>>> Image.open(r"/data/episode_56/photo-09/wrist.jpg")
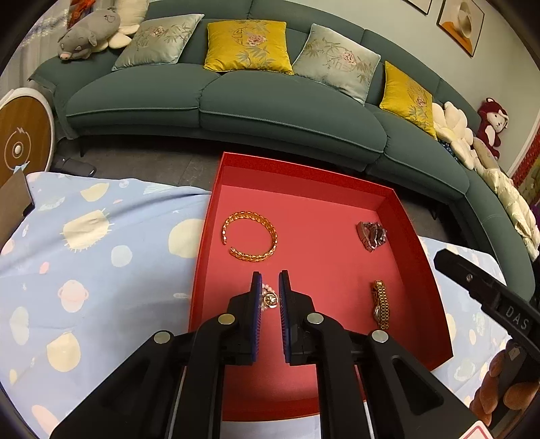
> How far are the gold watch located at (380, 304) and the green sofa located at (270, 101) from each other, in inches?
They're about 25.8 in apart.
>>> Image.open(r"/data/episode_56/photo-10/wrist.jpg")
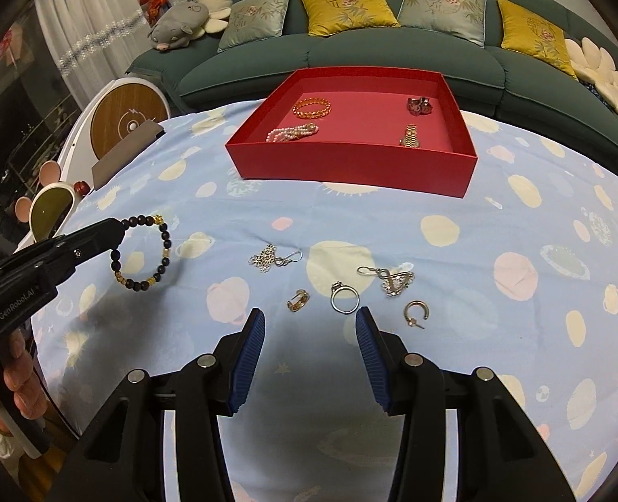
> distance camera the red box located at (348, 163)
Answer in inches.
Roughly 8.3 in from the viewpoint.
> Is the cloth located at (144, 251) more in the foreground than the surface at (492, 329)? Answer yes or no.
no
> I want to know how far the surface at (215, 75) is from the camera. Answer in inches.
About 32.9 in.
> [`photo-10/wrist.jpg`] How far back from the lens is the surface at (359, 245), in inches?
Approximately 7.7 in.
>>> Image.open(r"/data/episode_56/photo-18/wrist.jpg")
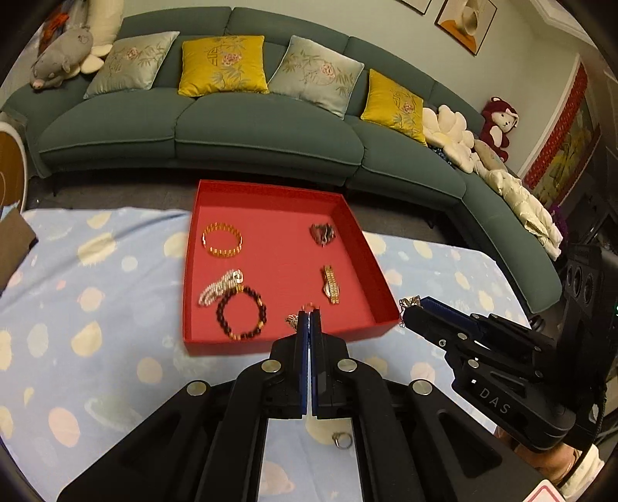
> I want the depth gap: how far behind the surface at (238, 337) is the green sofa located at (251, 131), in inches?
by 18.1 in
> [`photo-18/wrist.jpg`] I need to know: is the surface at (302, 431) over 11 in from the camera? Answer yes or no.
no
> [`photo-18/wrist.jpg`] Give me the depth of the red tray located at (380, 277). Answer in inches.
12.1 in, roughly.
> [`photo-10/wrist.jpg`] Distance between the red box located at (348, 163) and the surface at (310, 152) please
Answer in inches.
Approximately 1.4 in.
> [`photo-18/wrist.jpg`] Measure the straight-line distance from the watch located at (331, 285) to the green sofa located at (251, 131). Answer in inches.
approx 25.2 in
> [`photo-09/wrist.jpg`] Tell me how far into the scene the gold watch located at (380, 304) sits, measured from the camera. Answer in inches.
7.4 in.
